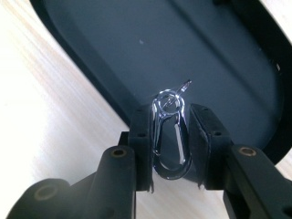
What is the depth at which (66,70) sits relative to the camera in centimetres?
19.6

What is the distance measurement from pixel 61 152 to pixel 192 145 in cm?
15.0

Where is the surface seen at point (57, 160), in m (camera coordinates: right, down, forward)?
(-0.089, 0.051, 0.201)

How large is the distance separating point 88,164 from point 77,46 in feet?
0.388

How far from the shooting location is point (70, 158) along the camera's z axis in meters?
0.201

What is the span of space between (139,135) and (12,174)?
188mm

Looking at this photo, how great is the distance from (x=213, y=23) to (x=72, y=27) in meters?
0.138

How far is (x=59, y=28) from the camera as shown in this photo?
194 millimetres

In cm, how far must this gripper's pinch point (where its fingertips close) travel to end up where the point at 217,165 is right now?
4.0

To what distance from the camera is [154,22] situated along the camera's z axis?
0.634ft

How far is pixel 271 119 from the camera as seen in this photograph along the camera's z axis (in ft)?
0.649

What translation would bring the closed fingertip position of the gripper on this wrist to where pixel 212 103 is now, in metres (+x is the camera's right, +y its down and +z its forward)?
(0.054, -0.014, 0.086)

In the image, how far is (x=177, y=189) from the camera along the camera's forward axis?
203 millimetres

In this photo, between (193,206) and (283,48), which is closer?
(283,48)

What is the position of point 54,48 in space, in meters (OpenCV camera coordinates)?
(-0.089, -0.060, 0.194)

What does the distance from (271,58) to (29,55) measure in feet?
0.784

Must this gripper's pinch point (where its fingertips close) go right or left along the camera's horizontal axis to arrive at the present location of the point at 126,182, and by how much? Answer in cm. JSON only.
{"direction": "left", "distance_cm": 1.9}

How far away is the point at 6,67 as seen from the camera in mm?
196

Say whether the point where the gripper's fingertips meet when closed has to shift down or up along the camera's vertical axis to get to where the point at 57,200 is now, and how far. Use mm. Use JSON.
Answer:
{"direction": "down", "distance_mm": 17}

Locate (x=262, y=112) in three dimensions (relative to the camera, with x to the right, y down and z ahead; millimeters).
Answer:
(119, 3, 198)

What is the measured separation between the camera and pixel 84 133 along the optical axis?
0.655ft

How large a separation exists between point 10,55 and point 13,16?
1.51 inches

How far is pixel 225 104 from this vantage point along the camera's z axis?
198mm
